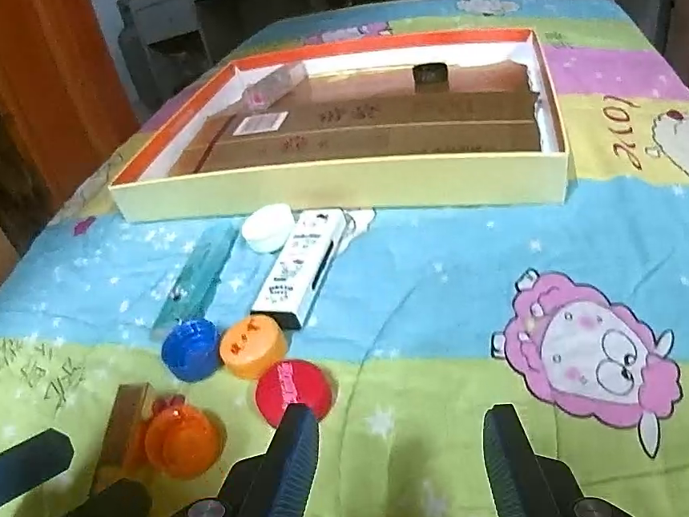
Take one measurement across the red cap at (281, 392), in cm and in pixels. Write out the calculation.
True size: about 3.1 cm
Edges: (255, 396), (330, 386)
Size in the image = sqrt((330 - 255)^2 + (396 - 386)^2) = 76 px
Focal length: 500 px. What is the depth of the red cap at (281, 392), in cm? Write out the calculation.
Distance from the camera = focal length * true size / size in the image = 500 * 3.1 / 76 = 20.4 cm
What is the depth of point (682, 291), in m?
0.209
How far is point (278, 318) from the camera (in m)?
0.224
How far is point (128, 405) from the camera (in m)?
0.187
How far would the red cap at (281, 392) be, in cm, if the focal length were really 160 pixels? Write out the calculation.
Distance from the camera = focal length * true size / size in the image = 160 * 3.1 / 76 = 6.5 cm
